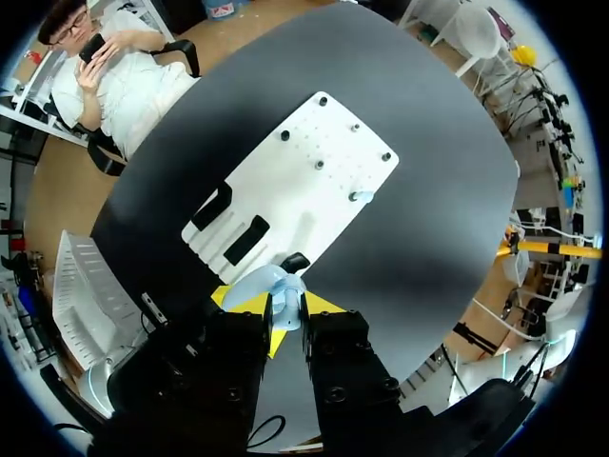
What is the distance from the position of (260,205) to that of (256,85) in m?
0.20

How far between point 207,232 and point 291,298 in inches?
7.27

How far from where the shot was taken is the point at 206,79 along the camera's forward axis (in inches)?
10.29

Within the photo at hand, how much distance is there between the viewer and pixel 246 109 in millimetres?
261

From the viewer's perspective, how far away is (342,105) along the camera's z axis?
25.9 cm

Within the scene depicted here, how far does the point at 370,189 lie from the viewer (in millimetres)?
258

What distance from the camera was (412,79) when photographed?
0.27 metres

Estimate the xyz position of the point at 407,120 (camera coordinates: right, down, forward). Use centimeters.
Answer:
(19.1, -17.0, 26.6)

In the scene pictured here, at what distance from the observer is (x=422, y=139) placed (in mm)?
267

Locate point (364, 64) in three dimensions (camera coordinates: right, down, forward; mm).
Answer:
(130, -288, 267)

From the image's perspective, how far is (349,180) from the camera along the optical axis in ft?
0.84

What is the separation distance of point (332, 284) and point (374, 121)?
0.25m

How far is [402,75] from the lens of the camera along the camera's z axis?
0.27m

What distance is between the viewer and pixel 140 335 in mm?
220

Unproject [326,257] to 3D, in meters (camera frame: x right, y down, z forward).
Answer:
(0.044, 0.047, 0.260)

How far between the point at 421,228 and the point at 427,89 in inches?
11.14

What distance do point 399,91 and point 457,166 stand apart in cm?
17.1

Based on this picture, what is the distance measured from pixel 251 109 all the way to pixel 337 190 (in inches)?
6.85
